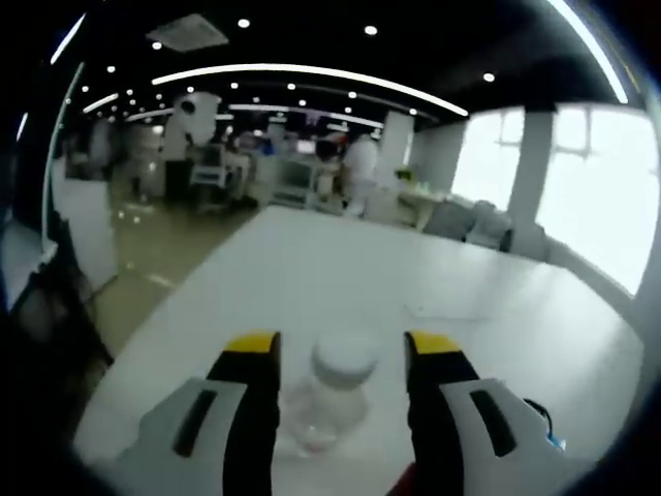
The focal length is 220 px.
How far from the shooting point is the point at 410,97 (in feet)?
12.891

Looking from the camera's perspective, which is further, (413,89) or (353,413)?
(413,89)

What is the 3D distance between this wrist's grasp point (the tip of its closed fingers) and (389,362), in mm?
218

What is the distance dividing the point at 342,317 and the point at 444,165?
482.1 cm

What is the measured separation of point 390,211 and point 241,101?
14.216 ft

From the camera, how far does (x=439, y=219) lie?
147.0cm

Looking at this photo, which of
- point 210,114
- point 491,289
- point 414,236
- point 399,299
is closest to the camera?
point 399,299

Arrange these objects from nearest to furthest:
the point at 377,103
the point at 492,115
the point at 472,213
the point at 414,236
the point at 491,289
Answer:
the point at 491,289 < the point at 414,236 < the point at 472,213 < the point at 492,115 < the point at 377,103

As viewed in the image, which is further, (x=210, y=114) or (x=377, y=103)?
(x=377, y=103)

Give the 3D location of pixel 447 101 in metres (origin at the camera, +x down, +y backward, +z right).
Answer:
(-2.771, -3.271, 2.134)

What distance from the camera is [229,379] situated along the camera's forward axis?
6.5 cm

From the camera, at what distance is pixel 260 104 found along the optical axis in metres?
4.279

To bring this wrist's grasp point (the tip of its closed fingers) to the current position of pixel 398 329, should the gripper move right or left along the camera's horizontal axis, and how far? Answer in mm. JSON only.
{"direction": "right", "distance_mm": 107}

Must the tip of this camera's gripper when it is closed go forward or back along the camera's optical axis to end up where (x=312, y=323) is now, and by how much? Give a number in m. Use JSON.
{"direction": "forward", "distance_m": 0.211}

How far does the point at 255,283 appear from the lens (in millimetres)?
399

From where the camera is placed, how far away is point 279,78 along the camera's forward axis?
11.706 ft

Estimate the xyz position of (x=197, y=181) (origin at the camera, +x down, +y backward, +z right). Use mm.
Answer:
(-746, -2190, -1711)

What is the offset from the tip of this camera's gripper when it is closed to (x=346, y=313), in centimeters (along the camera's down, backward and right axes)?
(7.5, -25.2, 1.6)

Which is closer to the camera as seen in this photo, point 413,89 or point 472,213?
point 472,213

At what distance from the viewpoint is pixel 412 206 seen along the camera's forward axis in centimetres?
357.8

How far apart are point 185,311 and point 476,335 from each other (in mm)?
543

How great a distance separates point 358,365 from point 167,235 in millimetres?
2743

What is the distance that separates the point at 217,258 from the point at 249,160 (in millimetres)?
3110

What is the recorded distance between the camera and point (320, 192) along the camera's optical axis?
89.32 inches

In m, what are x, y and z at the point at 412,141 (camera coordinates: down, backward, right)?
(-2.629, -5.021, 1.898)

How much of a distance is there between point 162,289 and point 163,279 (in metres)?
0.145

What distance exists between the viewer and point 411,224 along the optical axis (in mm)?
3682
